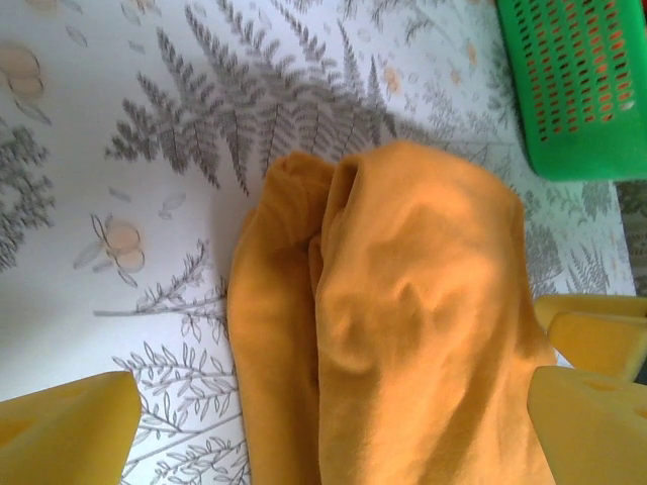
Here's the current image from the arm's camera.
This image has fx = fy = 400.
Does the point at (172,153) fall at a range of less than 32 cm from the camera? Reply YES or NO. YES
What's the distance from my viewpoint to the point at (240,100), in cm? 16.5 cm
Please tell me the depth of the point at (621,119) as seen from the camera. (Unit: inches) 11.3 in
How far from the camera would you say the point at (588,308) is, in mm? 233 mm
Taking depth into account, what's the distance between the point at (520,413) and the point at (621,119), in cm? 24.1 cm
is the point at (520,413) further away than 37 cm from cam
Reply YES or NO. NO
